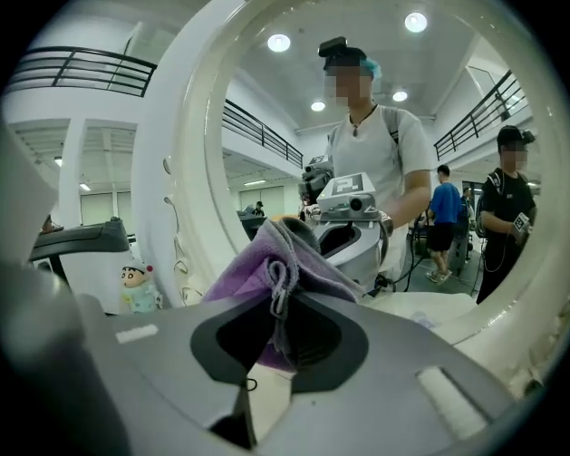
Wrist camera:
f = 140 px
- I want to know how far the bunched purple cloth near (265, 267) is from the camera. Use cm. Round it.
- Approx. 11 cm.
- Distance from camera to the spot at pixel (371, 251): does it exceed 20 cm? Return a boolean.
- False
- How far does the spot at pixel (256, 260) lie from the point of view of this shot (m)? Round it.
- Approx. 0.11 m.
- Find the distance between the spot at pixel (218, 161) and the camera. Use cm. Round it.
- Approx. 18 cm.
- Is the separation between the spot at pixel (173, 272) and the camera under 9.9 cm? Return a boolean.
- False
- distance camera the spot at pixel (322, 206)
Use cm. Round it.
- Approx. 22 cm.
